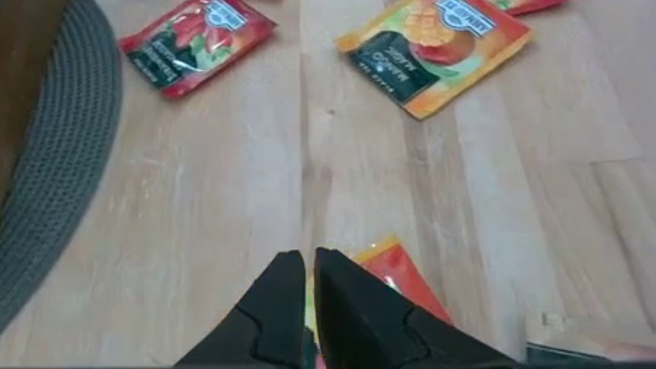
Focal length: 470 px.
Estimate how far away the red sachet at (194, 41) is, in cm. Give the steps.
Physical size ≈ 7.5 cm
Opposite edges: (141, 73), (252, 7)
Size in the image = √((252 - 141)² + (73 - 7)²) = 129 px
Depth = focal length · physical size / size in the image = 470 · 7.5 / 129 = 27.3 cm
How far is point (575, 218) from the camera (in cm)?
18.0
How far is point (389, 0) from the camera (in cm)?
26.3
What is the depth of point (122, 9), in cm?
30.4
